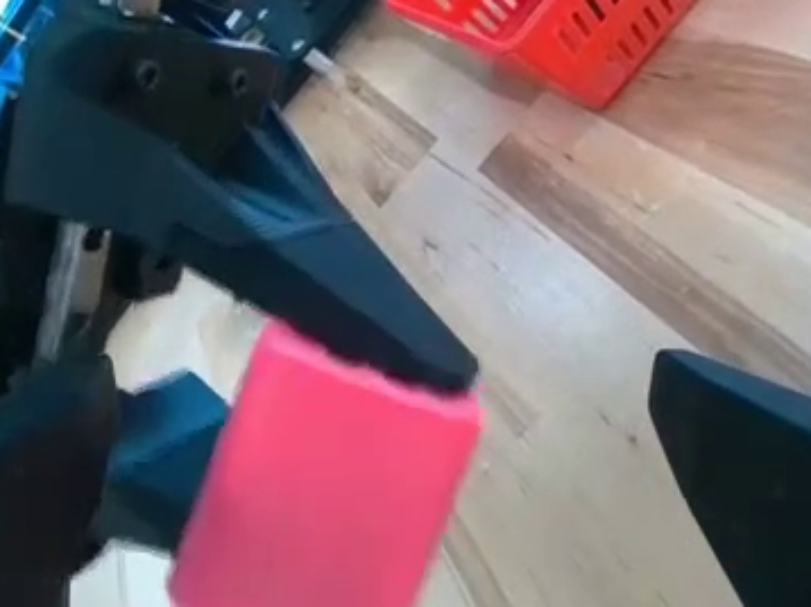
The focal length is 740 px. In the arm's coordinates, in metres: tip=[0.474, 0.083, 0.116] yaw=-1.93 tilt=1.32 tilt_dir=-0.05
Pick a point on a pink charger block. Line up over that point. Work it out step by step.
Pink charger block: pixel (347, 447)
Where the gripper would land: (403, 379)
Error right in the image ~ -0.003 m
Error up in the image ~ -0.014 m
Image right, in the arm's axes = (cos(yaw), sin(yaw)) = (cos(-1.93), sin(-1.93)) = (-0.352, -0.936)
Image up, in the arm's axes = (-sin(yaw), cos(yaw)) = (0.936, -0.352)
Move = error right * image right + error up * image up = -0.003 * (-0.352, -0.936) + (-0.014) * (0.936, -0.352) = (-0.012, 0.008) m
Target = tip + move = (0.474, 0.083) + (-0.012, 0.008) = (0.462, 0.091) m
Distance to move = sqrt((-0.012)**2 + 0.008**2) = 0.014 m
Lined up already (within 0.02 m)? 0.014 < 0.02, so yes
